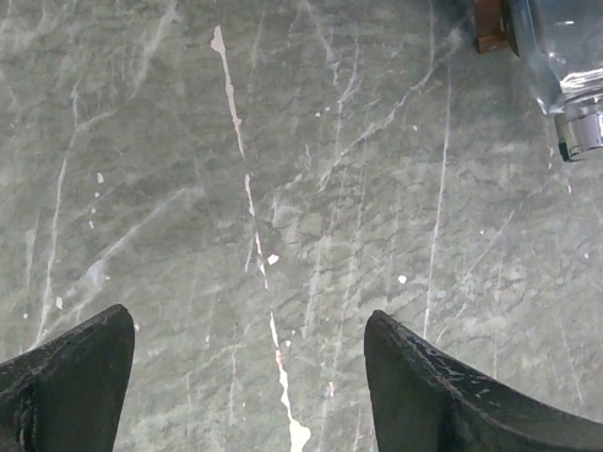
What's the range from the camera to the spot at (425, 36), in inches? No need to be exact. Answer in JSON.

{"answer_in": 19}

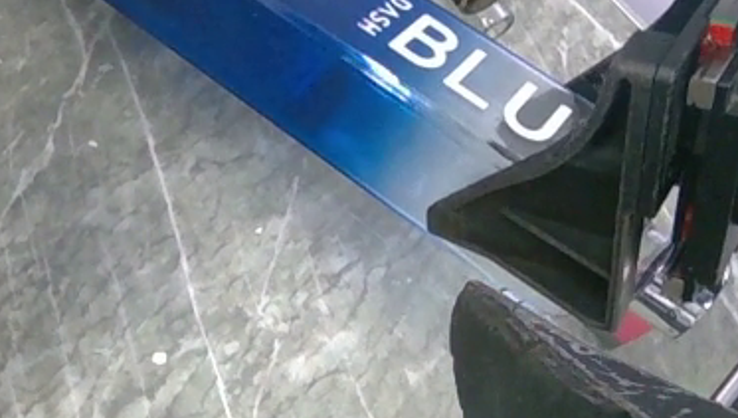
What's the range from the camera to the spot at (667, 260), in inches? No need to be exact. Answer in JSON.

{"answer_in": 12}

